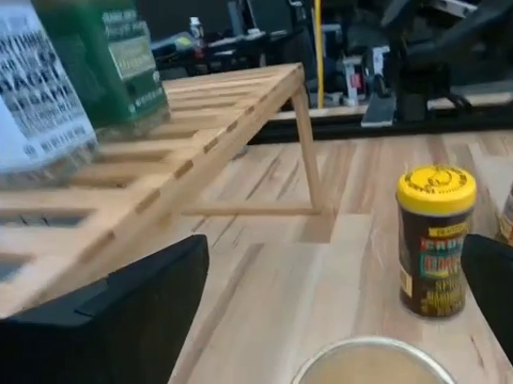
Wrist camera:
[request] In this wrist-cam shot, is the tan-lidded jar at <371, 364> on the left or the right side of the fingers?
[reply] My answer: right.
